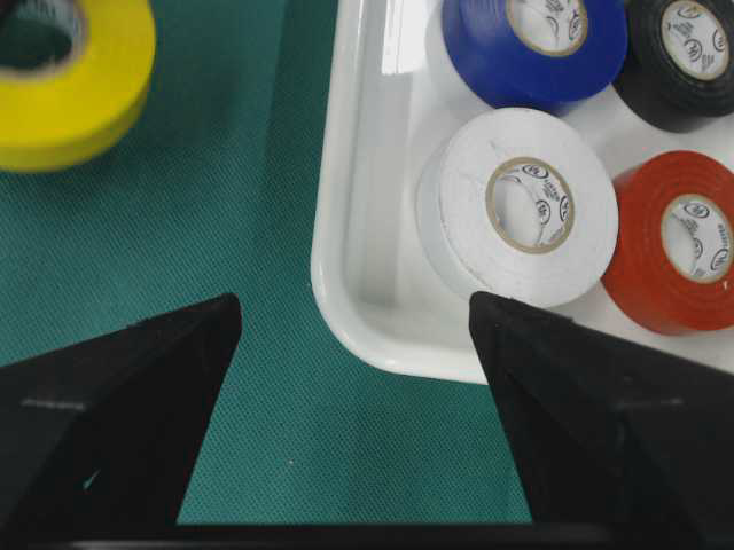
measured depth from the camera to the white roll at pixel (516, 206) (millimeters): 292
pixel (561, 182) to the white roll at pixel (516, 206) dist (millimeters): 21
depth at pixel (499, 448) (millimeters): 271
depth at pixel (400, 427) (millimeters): 261
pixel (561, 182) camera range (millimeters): 277
